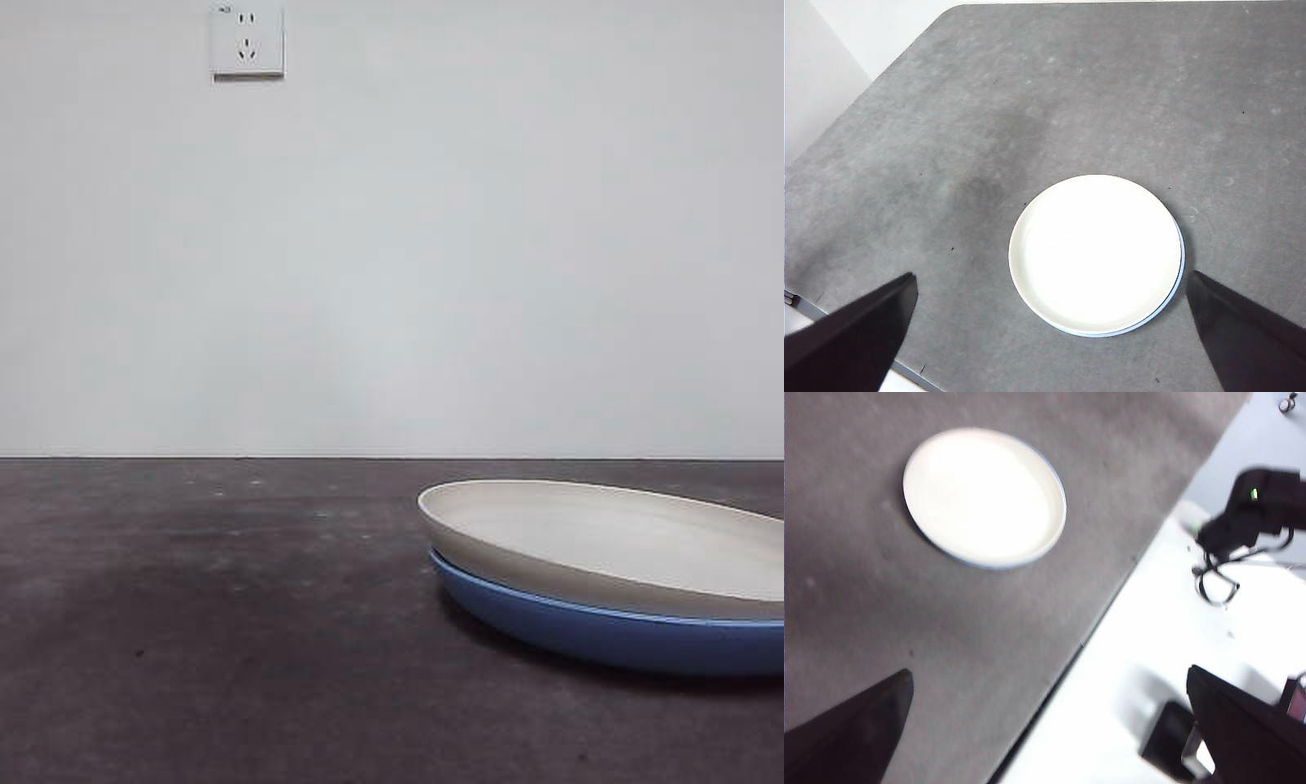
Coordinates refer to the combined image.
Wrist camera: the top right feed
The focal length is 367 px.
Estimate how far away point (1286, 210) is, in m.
0.431
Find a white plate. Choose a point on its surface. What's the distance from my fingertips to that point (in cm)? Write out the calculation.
Where the fingertips would meet: at (1054, 283), depth ≈ 12.3 cm
White plate: at (1096, 253), depth ≈ 46.1 cm
Ahead = object depth − fingertip depth = 46.1 − 12.3 = 33.8 cm
Right of the fingertips ≈ 5.5 cm
Down from the fingertips ≈ 4.4 cm
Distance = √(ahead² + right² + down²) = √(33.8² + 5.5² + 4.4²) = 34.5 cm
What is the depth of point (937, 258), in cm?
52.1
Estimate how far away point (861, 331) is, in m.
0.092
